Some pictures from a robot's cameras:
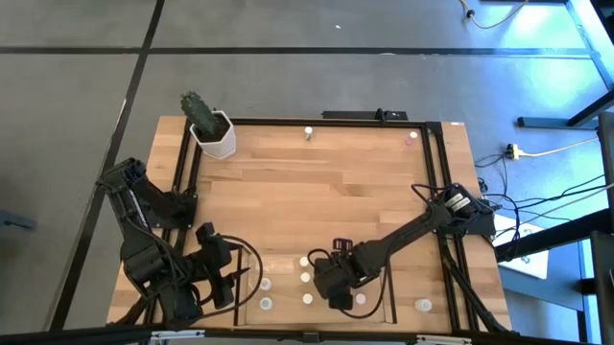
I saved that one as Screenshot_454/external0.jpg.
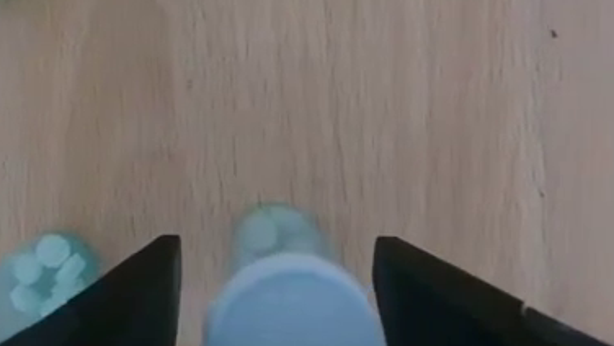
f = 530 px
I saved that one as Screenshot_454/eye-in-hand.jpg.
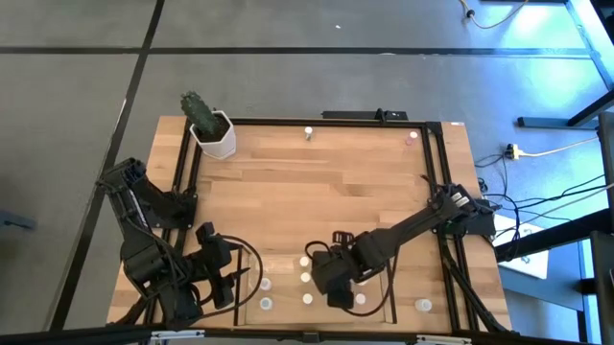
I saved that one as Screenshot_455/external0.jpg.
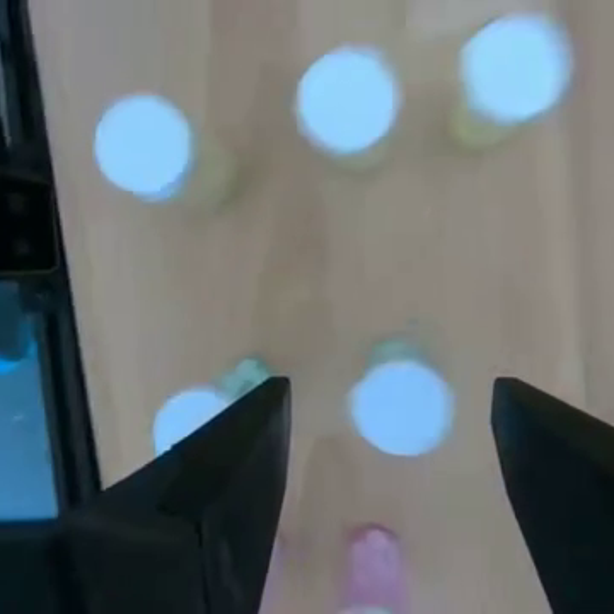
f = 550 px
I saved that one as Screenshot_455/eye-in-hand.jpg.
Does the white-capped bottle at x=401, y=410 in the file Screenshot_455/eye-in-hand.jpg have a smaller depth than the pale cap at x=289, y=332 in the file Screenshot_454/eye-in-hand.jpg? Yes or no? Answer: no
